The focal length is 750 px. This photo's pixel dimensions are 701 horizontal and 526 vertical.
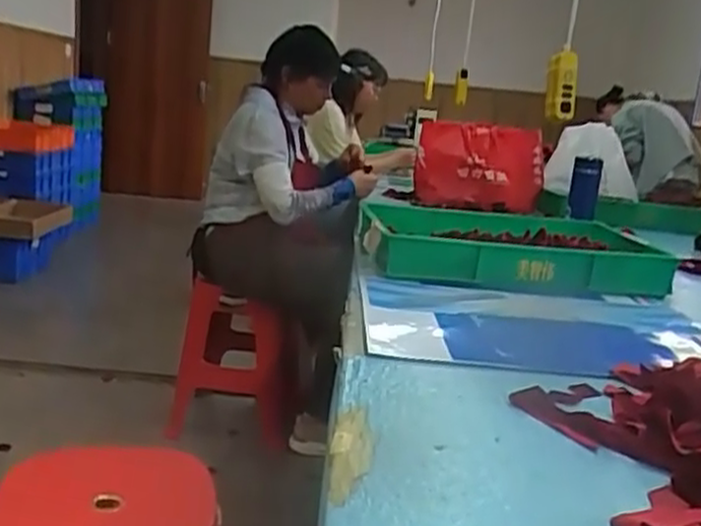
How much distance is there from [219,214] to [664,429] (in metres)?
1.721

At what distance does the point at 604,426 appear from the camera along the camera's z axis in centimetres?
76.6

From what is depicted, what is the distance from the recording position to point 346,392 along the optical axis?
0.807 m

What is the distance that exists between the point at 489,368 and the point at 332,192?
123.6 centimetres

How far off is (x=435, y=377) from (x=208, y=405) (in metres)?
1.696

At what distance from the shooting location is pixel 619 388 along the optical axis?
2.903 ft

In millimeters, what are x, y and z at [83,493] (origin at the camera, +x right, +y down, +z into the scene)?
(-370, 320, 1027)

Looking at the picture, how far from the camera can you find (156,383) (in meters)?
2.653

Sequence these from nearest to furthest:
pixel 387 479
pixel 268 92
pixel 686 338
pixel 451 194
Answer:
1. pixel 387 479
2. pixel 686 338
3. pixel 268 92
4. pixel 451 194

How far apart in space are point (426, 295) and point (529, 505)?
0.649 m

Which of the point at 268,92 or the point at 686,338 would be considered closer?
the point at 686,338

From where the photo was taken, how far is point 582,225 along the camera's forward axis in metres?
1.602

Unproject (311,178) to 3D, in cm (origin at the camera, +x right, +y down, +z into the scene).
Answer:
(-11.5, -25.0, 220.8)

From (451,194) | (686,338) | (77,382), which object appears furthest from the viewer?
(77,382)

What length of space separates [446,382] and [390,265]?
0.522 m

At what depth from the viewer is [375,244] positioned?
4.523ft

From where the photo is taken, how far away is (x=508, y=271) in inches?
51.71

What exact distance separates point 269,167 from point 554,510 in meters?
1.541

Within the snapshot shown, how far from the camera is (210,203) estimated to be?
2267mm

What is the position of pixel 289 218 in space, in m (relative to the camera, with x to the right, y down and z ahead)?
(-0.173, -0.128, 2.131)

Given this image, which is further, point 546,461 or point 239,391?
point 239,391

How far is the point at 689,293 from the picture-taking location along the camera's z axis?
1639mm

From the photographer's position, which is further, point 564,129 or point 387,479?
point 564,129
